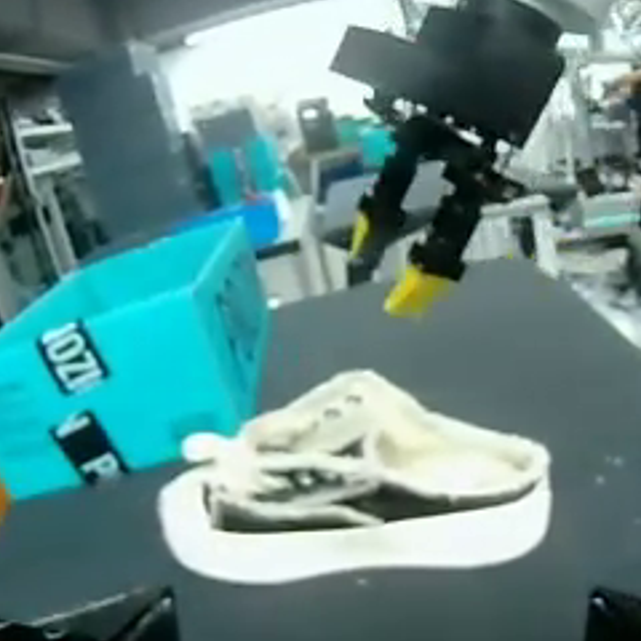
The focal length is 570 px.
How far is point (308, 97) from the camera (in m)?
4.677
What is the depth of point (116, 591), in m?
0.373
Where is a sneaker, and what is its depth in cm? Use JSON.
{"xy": [353, 479], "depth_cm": 30.6}
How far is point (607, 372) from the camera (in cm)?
49.7
